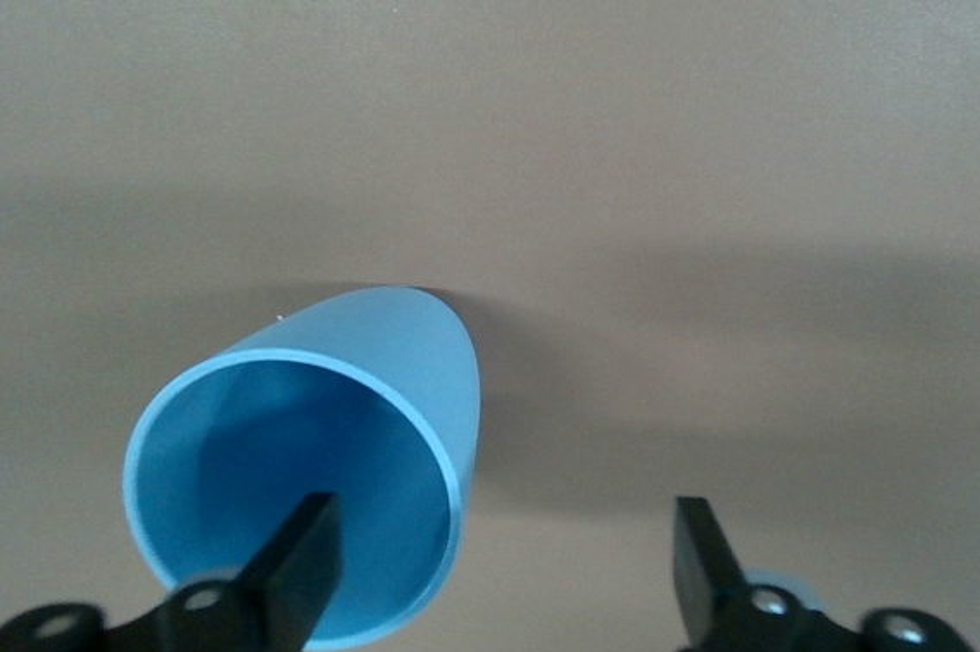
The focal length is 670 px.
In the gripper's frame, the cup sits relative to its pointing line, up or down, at 0.3 cm up.
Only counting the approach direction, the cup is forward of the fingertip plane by 9.4 cm.
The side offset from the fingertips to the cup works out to 6.7 cm to the left.
